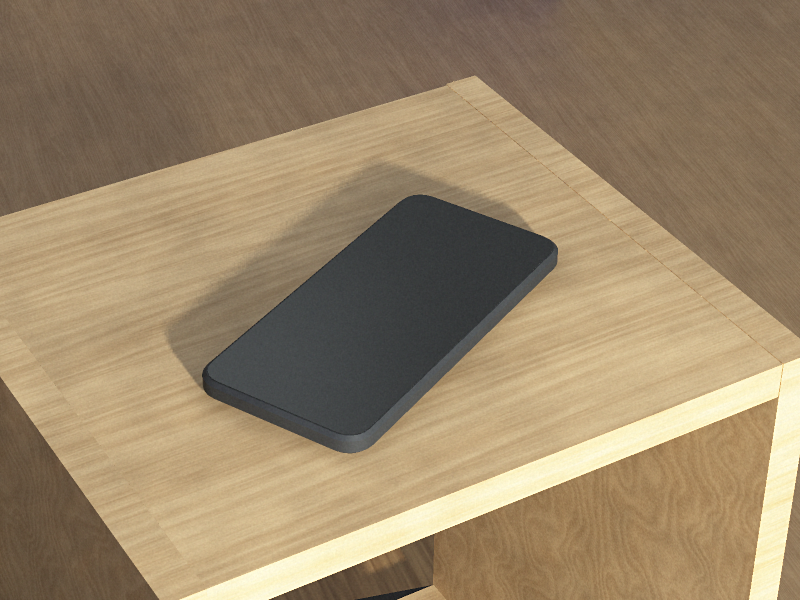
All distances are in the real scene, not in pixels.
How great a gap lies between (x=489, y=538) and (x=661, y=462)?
18.6 cm

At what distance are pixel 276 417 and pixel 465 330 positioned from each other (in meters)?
0.083

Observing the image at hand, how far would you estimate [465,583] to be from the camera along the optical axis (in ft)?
3.562

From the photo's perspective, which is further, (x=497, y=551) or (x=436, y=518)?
(x=497, y=551)

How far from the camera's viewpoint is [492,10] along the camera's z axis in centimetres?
311.6

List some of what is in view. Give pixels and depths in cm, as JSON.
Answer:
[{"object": "phone", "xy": [380, 323], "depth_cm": 78.5}]

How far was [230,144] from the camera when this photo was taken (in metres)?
2.805

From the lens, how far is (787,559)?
2.165 m

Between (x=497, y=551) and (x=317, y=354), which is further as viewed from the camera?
(x=497, y=551)

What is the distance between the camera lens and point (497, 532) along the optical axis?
1035mm

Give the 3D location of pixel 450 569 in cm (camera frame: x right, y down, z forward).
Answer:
(2.6, 14.0, 109.7)

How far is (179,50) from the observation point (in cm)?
300.9

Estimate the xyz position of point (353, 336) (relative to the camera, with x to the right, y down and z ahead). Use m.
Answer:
(-0.017, 0.013, 0.778)

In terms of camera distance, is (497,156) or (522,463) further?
(497,156)

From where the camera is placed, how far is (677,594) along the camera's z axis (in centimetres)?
89.9

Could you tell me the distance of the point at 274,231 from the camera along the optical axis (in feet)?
2.782

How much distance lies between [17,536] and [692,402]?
26.5 centimetres

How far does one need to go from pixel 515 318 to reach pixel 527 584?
0.257 meters
